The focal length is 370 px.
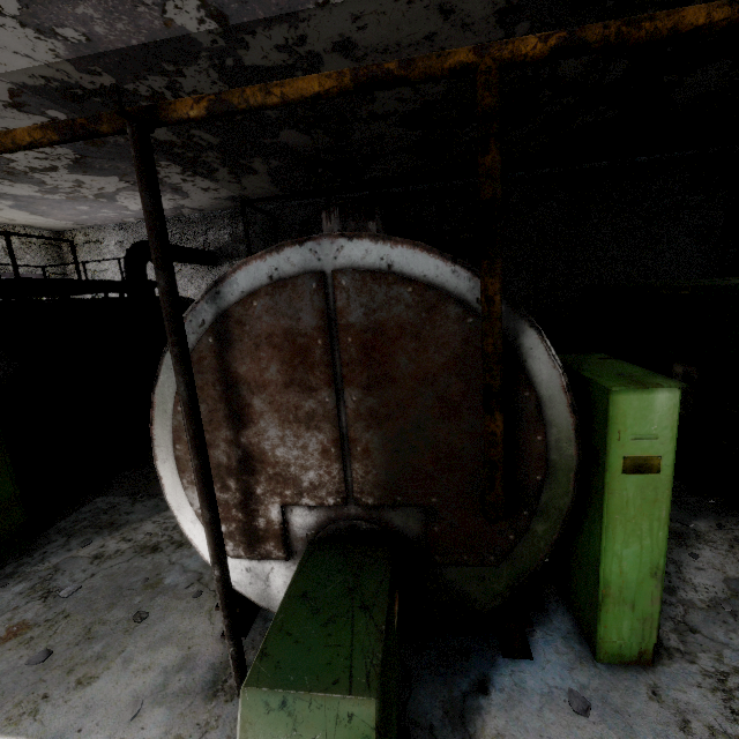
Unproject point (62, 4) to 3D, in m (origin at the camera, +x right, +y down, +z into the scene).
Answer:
(-3.62, -4.32, 4.36)

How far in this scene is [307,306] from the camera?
2.84m

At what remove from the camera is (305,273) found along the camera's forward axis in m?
2.82

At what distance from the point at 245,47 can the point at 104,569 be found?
296 inches

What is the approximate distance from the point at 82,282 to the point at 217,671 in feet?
23.8

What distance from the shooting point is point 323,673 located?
197 centimetres

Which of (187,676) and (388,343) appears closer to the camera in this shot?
(388,343)

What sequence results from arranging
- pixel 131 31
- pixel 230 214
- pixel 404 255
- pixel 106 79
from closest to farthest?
pixel 404 255 → pixel 131 31 → pixel 106 79 → pixel 230 214

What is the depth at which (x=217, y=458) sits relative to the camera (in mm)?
3236

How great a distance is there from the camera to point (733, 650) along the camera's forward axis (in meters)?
3.20

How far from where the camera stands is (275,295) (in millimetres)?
2852

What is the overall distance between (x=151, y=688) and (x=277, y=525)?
1829mm

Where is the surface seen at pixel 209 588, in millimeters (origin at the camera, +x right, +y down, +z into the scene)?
(-1907, 2609, 4406)

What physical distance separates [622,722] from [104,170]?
13.4 meters

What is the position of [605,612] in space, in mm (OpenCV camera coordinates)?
(1973, 2031, 3088)

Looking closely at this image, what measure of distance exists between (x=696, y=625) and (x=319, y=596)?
364 centimetres

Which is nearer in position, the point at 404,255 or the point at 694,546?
the point at 404,255

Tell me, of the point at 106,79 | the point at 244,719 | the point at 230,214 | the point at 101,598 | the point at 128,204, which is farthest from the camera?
the point at 230,214

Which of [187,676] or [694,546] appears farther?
[694,546]

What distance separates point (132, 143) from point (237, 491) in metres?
2.68

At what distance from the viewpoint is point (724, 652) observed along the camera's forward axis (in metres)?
3.19

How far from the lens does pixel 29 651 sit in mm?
3760

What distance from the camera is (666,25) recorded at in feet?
6.15
